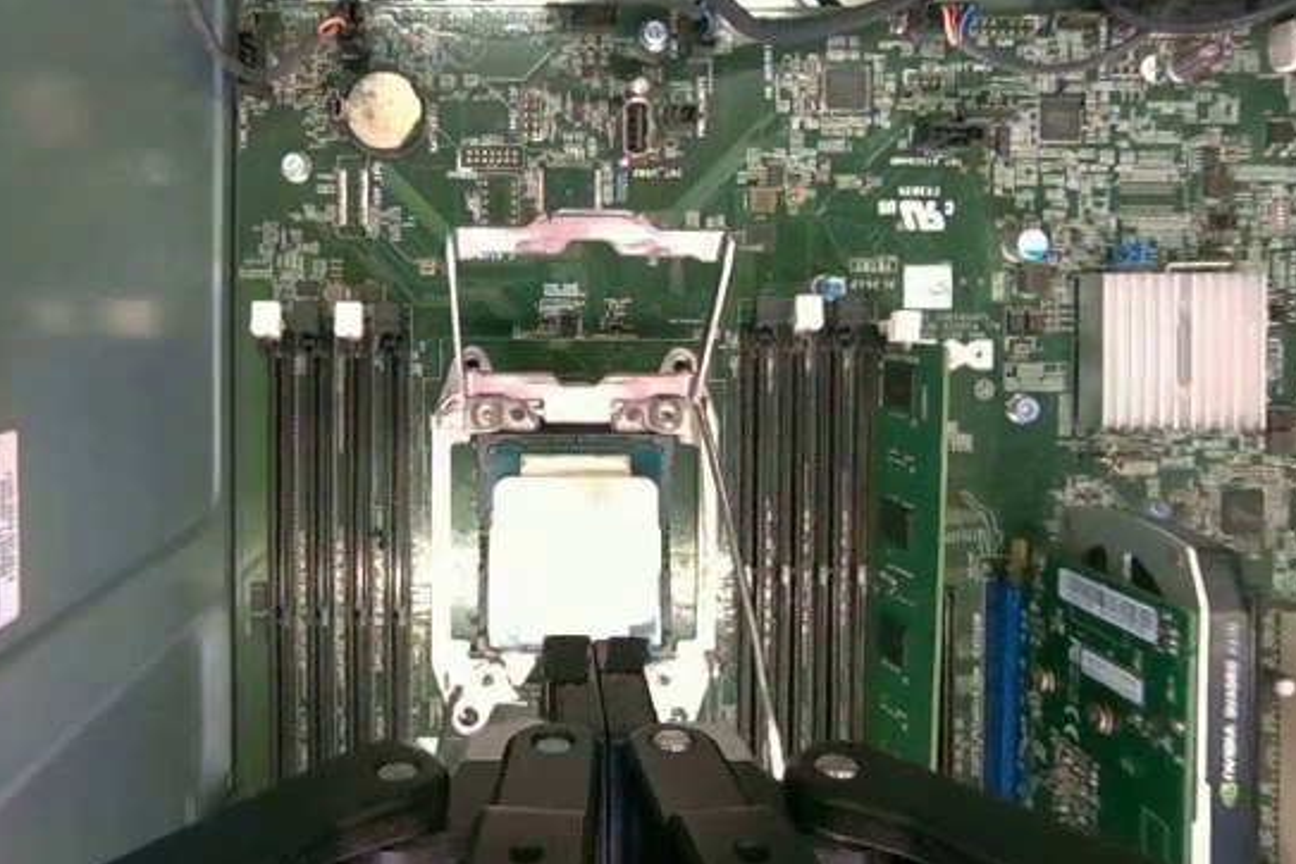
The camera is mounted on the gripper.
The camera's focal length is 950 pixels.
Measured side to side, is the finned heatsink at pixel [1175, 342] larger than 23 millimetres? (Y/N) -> Y
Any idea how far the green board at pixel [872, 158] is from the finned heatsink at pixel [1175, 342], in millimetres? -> ~91 millimetres
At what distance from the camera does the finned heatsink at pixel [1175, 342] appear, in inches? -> ~9.6 inches
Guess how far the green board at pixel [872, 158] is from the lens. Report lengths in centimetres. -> ~25.2 centimetres
